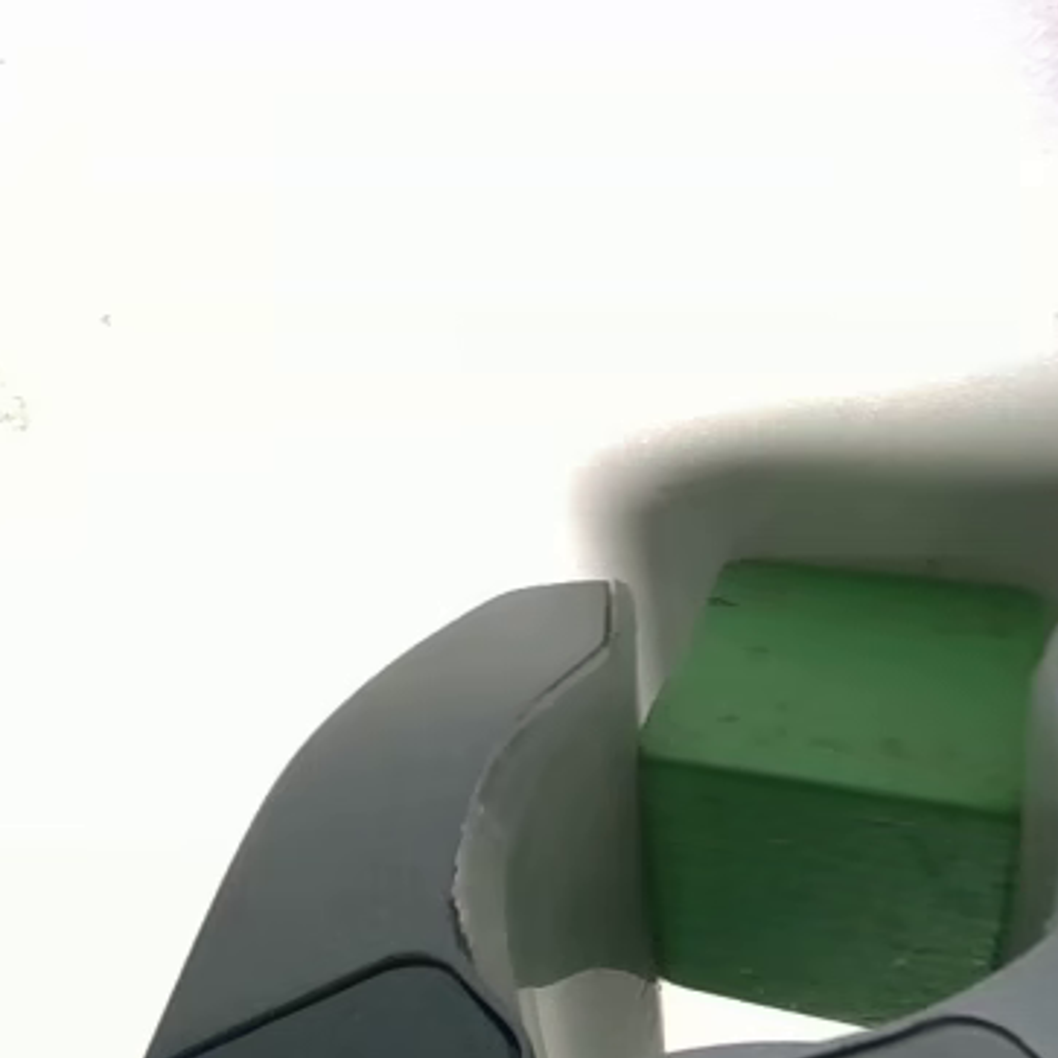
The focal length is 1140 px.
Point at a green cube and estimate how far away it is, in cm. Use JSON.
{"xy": [840, 788], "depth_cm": 10.8}
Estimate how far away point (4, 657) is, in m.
0.217
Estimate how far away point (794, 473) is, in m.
0.139
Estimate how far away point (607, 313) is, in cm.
13.3
